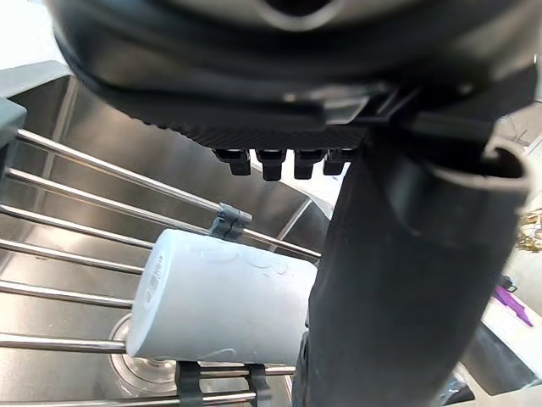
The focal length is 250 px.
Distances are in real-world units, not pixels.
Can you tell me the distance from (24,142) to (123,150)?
5.84 inches

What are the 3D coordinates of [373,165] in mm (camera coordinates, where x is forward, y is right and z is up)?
(52, 19, 11)

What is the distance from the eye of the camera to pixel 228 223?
23.8cm

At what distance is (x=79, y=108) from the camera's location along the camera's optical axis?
266 mm

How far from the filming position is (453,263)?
4.5 cm

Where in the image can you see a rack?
(76, 225)

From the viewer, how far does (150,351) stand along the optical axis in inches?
5.03

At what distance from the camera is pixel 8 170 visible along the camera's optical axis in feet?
0.53

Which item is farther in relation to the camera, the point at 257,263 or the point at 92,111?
the point at 92,111

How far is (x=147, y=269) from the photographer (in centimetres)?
16.1

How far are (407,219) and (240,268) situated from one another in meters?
0.12

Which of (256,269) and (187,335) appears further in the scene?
(256,269)

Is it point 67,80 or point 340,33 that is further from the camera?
point 67,80

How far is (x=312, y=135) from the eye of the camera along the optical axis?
0.214 ft

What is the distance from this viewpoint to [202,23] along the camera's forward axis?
37 millimetres

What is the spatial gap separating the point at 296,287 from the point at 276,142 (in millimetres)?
116

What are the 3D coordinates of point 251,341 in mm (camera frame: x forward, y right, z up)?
(146, -18, -71)

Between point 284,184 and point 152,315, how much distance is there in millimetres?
321

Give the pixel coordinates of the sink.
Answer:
[145, 136]

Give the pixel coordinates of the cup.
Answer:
[222,298]
